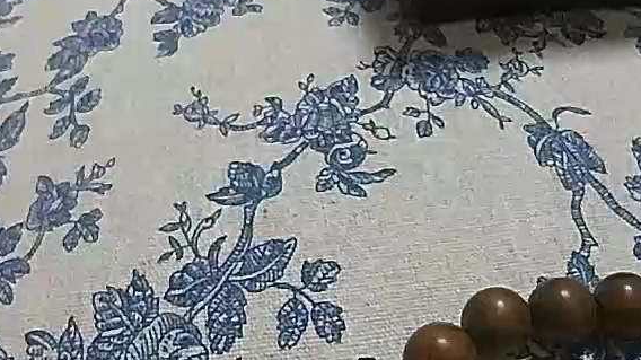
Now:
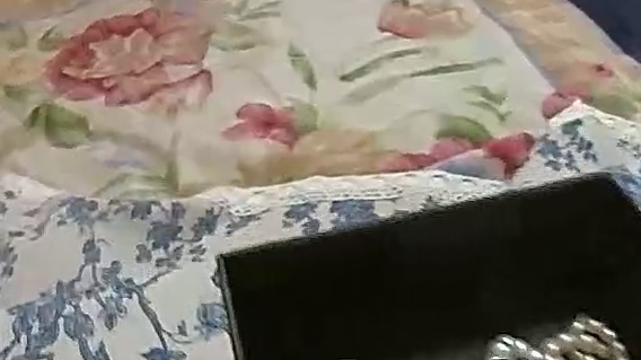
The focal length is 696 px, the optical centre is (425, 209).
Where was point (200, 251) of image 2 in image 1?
[253, 1]
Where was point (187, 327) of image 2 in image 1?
out of view
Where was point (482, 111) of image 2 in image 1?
out of view
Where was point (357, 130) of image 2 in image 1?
out of view
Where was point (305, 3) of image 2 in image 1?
out of view
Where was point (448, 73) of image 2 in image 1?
out of view
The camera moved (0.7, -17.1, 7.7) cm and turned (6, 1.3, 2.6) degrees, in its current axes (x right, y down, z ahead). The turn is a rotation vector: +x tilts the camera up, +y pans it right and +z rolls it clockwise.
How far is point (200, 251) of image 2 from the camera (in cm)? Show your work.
Match in image 1: (253, 1)
Lens distortion: too large to triangulate
Estimated depth ~ 61.2 cm
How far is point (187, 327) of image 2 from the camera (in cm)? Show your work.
Match in image 1: out of view, so can't triangulate
Estimated depth ~ 23.9 cm
